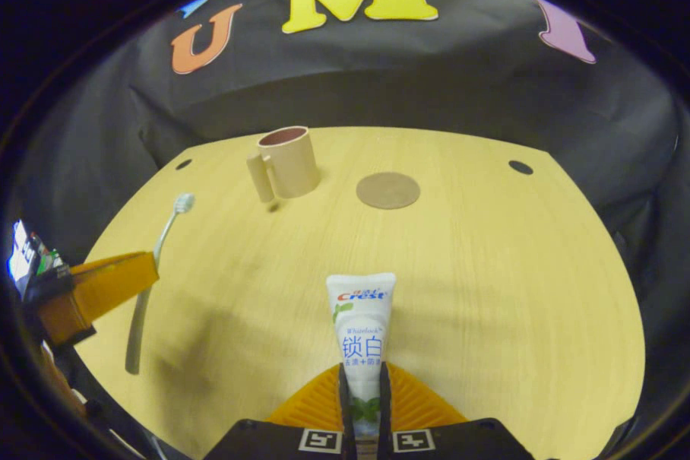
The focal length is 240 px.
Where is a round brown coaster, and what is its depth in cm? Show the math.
Location: (389, 191)
Edge pixels: (356, 190), (419, 190)
Span in the image = 419 - 356 = 63 px
Physical span ≈ 9.3 cm
Depth = focal length × physical span / span in the image = 240 × 9.3 / 63 = 35.4 cm
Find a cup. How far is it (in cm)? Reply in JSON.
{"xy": [285, 174], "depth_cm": 31.1}
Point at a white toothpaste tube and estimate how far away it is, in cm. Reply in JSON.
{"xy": [359, 293], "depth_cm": 16.5}
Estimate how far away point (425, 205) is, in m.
0.317
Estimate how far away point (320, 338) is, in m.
0.211
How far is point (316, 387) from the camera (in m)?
0.110
